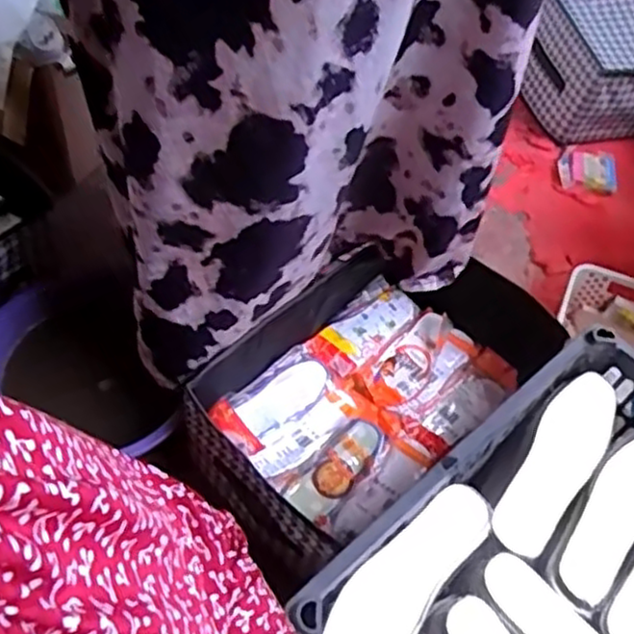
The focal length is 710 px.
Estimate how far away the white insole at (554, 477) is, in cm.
75.4
